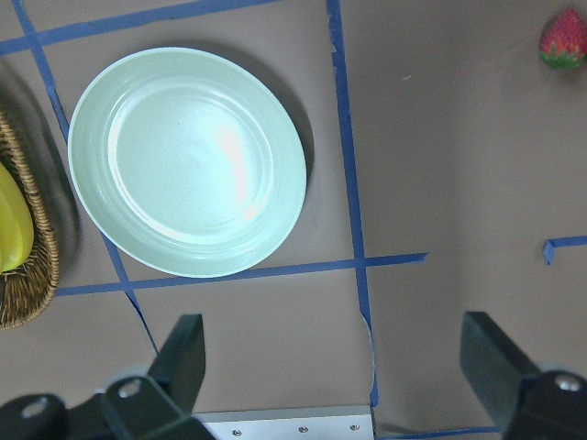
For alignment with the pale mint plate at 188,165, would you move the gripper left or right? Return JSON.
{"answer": "left"}
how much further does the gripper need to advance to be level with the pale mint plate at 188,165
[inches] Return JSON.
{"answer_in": 8.6}
